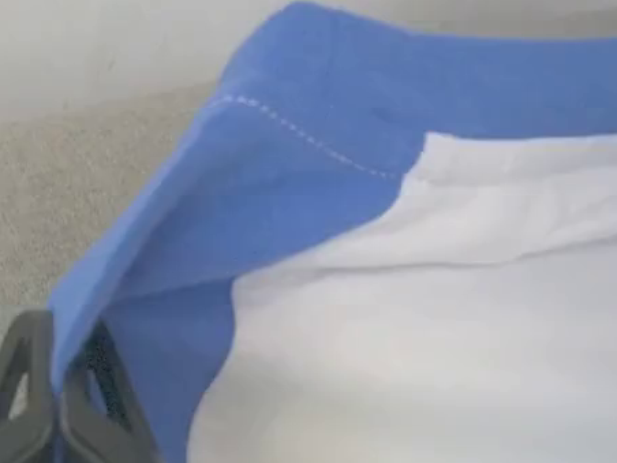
Is the point at (124, 70) nearer to the camera than the point at (470, 339), or the other way round? Reply in plain English.
=> Between the point at (470, 339) and the point at (124, 70), the one that comes first in depth is the point at (470, 339).
Verify: the point at (471, 404) has smaller depth from the camera than the point at (108, 157). True or false?
=> True
What's the depth of the point at (212, 12) in this frame? Reply in plain English.
=> The image puts the point at (212, 12) at a depth of 40.5 cm.
What is the depth value of the point at (45, 180)? Reply in plain English.
=> The point at (45, 180) is at a depth of 25.0 cm.
Less than 20 cm from the camera: is that where the point at (17, 79) is? True or false?
=> False
How far do you reckon the point at (471, 404) is from the point at (17, 79)? Reply in plain English.
=> A string stretched from the point at (471, 404) to the point at (17, 79) would measure 29.3 cm.
Please compute the straight-line distance between the point at (124, 70) and the point at (45, 180). Reply in plain English.
=> The distance of the point at (124, 70) from the point at (45, 180) is about 17.2 cm.
